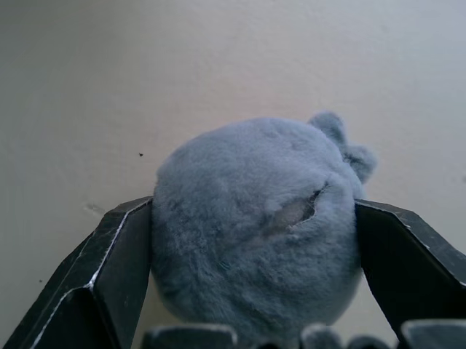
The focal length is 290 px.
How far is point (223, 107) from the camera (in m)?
0.144
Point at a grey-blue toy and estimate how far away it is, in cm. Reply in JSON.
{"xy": [255, 226], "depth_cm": 7.8}
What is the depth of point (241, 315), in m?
0.073
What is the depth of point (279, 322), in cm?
7.2
